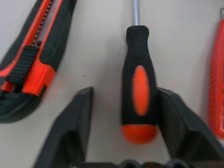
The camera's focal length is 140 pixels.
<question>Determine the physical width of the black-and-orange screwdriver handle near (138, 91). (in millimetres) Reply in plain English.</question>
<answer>Edge to edge, the black-and-orange screwdriver handle near (138, 91) spans 22 mm.</answer>
